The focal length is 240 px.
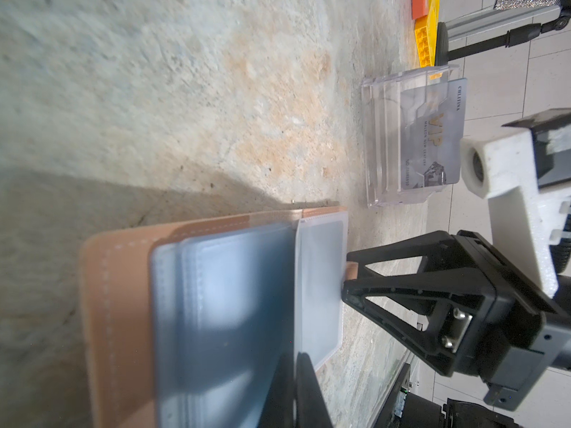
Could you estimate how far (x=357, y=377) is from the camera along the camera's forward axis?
0.766ft

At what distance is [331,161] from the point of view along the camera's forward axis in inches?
6.27

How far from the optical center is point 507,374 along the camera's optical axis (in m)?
0.120

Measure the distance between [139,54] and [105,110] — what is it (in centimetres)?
1.8

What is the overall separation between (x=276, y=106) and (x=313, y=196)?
5.3 centimetres

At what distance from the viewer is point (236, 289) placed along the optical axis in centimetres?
8.8

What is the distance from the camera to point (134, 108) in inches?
2.69

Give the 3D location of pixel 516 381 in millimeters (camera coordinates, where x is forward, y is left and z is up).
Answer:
(120, -126, -85)

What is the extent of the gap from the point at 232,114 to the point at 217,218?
1.51 inches

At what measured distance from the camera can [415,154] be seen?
0.228 m

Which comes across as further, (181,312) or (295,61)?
(295,61)

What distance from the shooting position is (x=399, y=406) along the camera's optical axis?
352mm

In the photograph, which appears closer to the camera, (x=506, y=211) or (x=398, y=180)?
(x=506, y=211)

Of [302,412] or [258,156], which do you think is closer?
[302,412]

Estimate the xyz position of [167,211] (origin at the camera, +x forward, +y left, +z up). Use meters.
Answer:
(0.076, 0.036, 0.000)

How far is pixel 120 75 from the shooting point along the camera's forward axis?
0.215 feet

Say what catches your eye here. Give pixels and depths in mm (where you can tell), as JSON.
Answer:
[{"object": "empty clear sleeve", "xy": [319, 289]}, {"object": "clear box", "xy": [384, 148]}, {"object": "card", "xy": [228, 315], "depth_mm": 86}]

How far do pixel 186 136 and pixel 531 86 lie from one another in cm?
78.2
